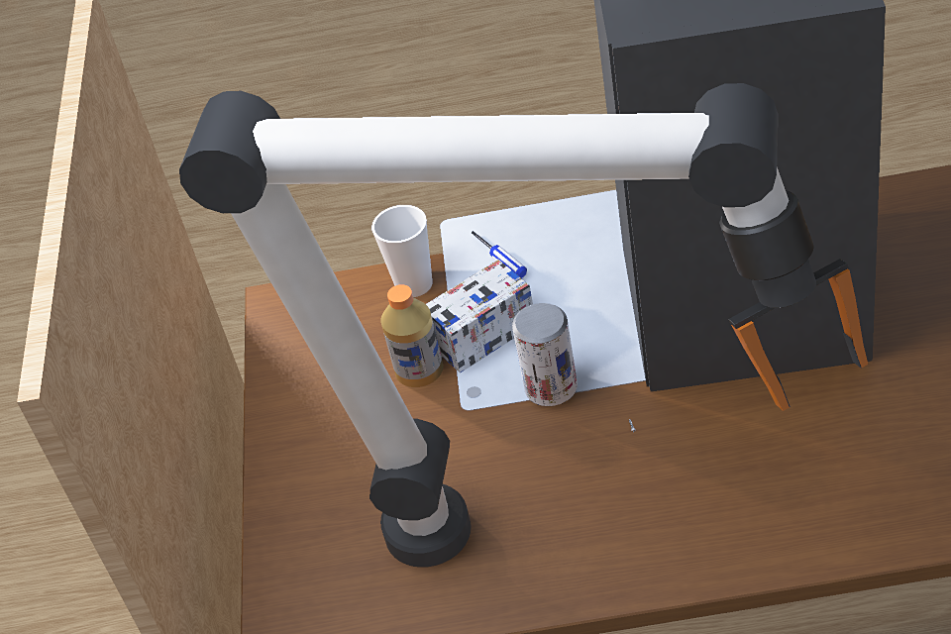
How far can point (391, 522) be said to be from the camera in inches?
72.96

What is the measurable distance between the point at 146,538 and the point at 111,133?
47.1cm

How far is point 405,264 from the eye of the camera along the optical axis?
2.10 meters

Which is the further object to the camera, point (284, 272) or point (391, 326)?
point (391, 326)

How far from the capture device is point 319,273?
156.7 cm

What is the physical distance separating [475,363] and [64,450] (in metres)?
0.69

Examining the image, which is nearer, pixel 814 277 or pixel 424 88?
pixel 814 277

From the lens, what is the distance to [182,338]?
202.3 cm

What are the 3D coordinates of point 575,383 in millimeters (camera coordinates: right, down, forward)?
(122, 82, 1980)

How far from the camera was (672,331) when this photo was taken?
6.240ft

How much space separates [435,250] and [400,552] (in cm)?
163.5

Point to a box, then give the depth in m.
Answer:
(478, 314), 2.010 m

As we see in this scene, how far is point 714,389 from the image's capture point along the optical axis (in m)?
1.97

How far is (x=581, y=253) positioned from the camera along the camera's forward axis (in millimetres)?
2164

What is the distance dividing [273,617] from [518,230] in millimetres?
664

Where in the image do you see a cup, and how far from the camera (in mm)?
[405, 247], 2077 mm

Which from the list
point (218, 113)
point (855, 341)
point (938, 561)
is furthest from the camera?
point (938, 561)

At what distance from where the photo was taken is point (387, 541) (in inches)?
72.48

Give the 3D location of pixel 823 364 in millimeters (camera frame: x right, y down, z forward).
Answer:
(421, 57, 1956)
